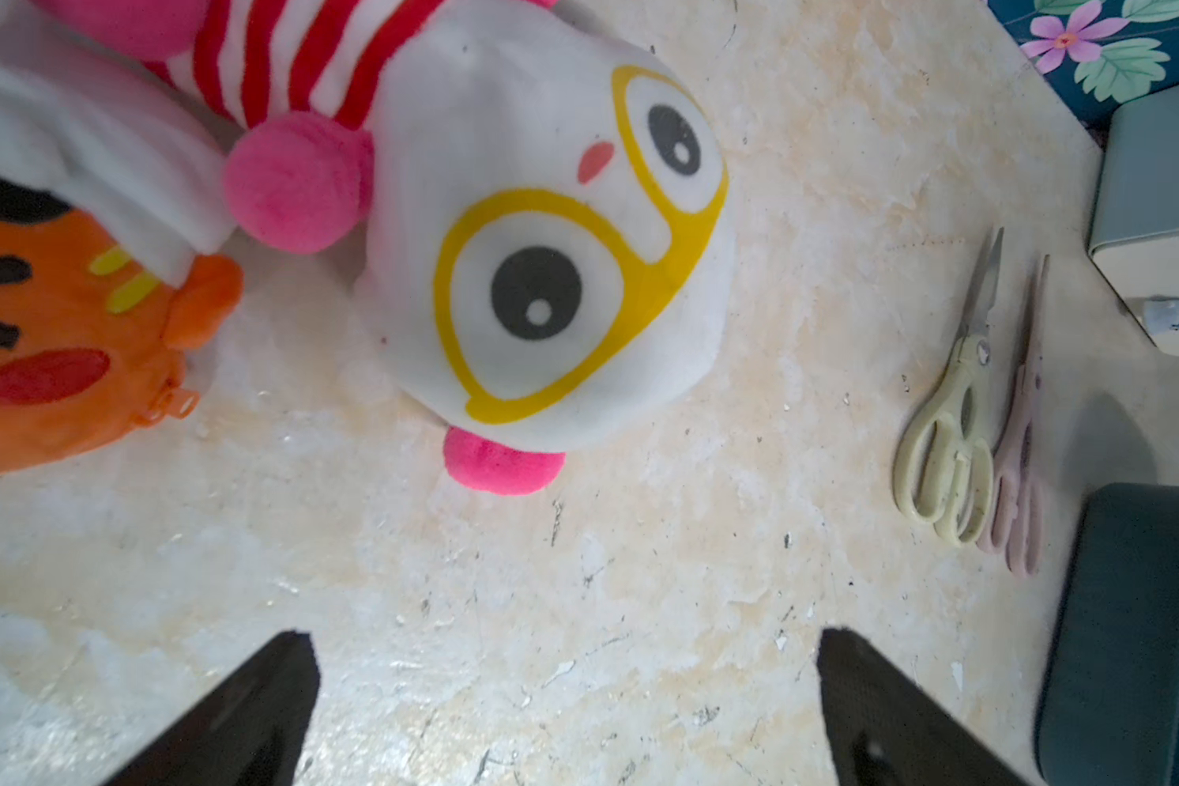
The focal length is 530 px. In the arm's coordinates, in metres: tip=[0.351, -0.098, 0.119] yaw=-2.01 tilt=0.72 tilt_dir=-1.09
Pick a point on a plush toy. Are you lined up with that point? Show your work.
Plush toy: at (34, 213)
Going straight down, the gripper lands at: (436, 533)
Gap right in the image ≈ -0.092 m
Gap up in the image ≈ 0.077 m
Image right, in the arm's axes = (cos(yaw), sin(yaw)) = (cos(-2.01), sin(-2.01)) = (-0.425, -0.905)
Image up, in the arm's axes = (-sin(yaw), cos(yaw)) = (0.905, -0.425)
Move = gap right * image right + gap up * image up = -0.092 * (-0.425, -0.905) + 0.077 * (0.905, -0.425) = (0.109, 0.051) m
New position = tip + move = (0.351, -0.098) + (0.109, 0.051) = (0.460, -0.047) m
Distance to move = sqrt(0.109^2 + 0.051^2) = 0.120 m
Lined up (within 0.02 m)? 0.120 >= 0.02, so no
